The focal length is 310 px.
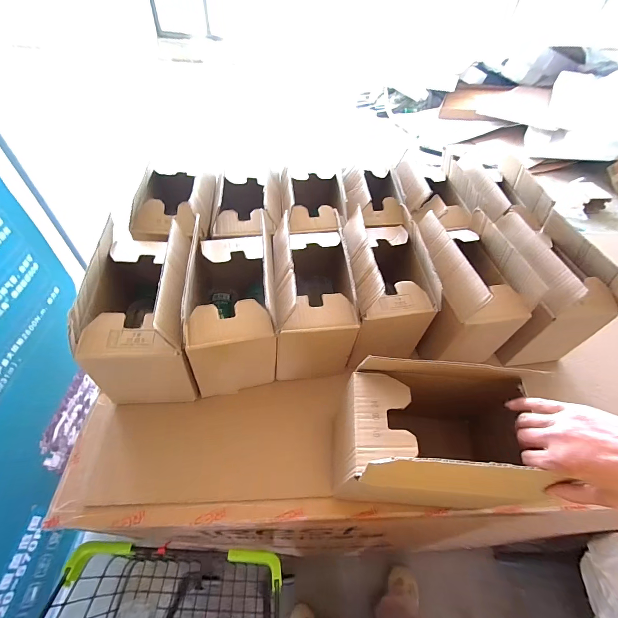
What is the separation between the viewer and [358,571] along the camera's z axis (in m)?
0.98

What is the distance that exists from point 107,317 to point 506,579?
147.2 cm

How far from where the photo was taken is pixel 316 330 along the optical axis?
478 mm

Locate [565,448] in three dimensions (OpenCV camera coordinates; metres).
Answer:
(0.232, 0.126, 0.282)

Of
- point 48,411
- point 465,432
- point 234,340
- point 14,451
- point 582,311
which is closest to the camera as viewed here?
point 234,340

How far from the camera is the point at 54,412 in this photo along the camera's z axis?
0.80 metres

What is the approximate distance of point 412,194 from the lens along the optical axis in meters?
0.66

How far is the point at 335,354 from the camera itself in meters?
0.54

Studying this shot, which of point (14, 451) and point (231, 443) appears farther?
point (14, 451)

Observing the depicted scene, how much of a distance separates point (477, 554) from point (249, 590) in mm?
838

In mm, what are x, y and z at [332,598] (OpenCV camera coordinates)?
(70, 877, 945)

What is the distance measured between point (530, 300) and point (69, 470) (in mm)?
771

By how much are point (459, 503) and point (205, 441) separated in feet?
1.31

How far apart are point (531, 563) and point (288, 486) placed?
1.13 m

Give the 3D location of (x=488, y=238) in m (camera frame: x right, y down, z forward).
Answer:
(0.338, -0.133, 0.586)

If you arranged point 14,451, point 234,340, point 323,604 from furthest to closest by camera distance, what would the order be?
1. point 323,604
2. point 14,451
3. point 234,340

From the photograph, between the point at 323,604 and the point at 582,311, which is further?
the point at 323,604

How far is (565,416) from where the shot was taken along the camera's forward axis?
0.30 metres

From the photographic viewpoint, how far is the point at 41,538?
78.8cm

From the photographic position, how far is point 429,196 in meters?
0.63

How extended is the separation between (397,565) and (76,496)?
1.00 m

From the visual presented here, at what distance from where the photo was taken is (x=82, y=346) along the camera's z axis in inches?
16.14

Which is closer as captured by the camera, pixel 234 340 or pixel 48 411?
pixel 234 340
